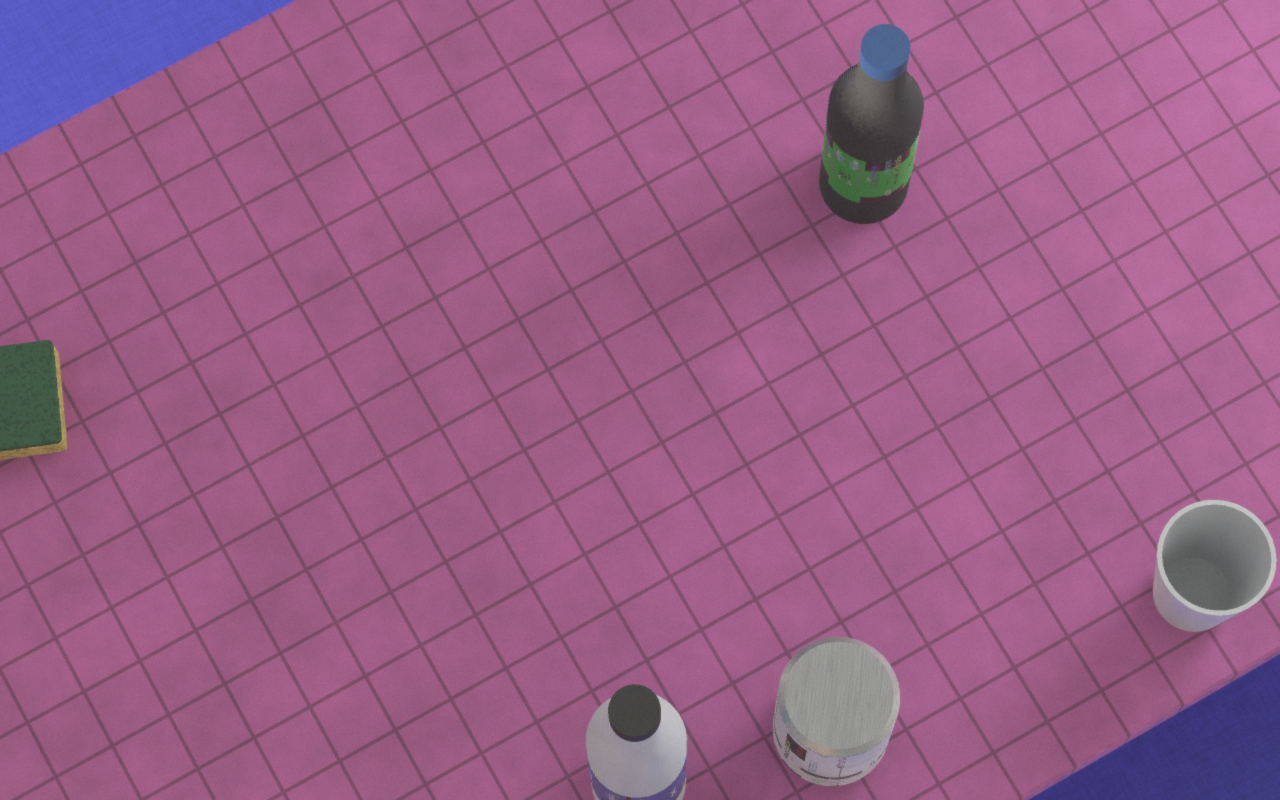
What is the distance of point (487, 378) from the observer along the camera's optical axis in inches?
83.80

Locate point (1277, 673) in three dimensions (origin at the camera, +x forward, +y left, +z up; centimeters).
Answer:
(277.7, -54.7, -23.5)

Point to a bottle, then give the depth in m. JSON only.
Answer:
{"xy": [872, 130], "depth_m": 2.011}

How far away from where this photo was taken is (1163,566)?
206.6cm

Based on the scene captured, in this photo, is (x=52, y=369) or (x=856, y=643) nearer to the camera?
(x=856, y=643)

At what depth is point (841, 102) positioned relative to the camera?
201.5cm

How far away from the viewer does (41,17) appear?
296.2cm

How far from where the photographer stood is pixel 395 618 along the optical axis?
208.3cm

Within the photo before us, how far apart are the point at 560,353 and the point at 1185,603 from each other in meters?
0.44

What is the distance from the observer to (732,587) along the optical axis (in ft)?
6.85

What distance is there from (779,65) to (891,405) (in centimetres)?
25.0

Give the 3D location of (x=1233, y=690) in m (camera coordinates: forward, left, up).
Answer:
(2.773, -0.508, -0.249)

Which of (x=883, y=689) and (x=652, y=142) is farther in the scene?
(x=652, y=142)

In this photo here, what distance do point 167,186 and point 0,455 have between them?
0.21m

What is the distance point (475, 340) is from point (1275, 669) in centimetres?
95.5

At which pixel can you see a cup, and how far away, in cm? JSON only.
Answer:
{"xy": [1211, 564], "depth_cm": 208.4}

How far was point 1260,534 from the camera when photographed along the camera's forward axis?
2.00 m

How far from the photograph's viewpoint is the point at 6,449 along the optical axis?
2.09m
